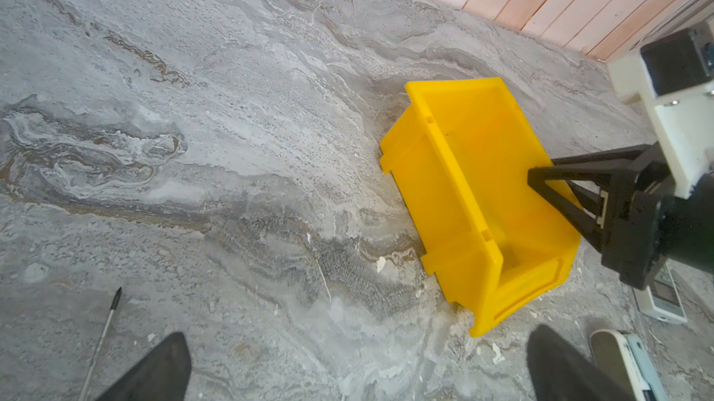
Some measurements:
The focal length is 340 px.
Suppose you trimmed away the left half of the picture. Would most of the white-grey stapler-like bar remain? Yes
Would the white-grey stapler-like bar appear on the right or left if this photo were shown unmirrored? Right
